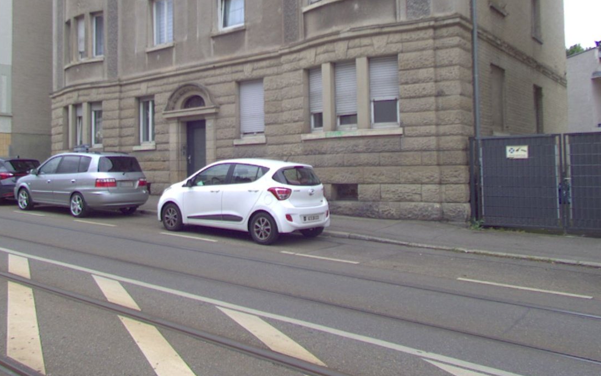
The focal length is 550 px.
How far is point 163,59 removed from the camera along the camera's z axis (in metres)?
17.3

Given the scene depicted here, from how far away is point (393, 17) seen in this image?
1252 centimetres

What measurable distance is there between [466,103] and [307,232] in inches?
175

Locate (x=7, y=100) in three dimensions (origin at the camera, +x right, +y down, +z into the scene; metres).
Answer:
(-13.23, -3.80, 23.31)

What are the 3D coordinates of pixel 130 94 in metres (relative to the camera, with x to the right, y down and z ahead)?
(-5.79, -3.07, 18.07)

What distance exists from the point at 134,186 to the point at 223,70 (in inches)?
179

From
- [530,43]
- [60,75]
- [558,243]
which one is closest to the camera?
[558,243]

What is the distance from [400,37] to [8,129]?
1892cm

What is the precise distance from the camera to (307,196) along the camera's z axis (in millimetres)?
9878

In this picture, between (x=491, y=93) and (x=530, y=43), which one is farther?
(x=530, y=43)

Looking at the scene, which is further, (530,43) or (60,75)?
(60,75)

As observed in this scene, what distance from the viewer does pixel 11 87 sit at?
2342cm

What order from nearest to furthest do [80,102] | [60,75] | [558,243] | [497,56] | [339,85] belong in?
[558,243] → [339,85] → [497,56] → [80,102] → [60,75]

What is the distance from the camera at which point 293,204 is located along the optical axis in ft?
31.6

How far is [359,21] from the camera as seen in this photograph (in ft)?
42.0

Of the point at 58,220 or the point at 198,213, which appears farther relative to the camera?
the point at 58,220

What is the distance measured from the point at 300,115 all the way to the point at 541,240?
6.13 metres

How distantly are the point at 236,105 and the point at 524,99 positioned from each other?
26.8ft

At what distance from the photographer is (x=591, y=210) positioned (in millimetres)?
11055

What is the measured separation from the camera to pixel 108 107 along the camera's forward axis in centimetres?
1852

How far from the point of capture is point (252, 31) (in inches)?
595

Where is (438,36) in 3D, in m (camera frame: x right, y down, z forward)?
(2.99, -3.21, 12.21)

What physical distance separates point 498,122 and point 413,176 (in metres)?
3.55
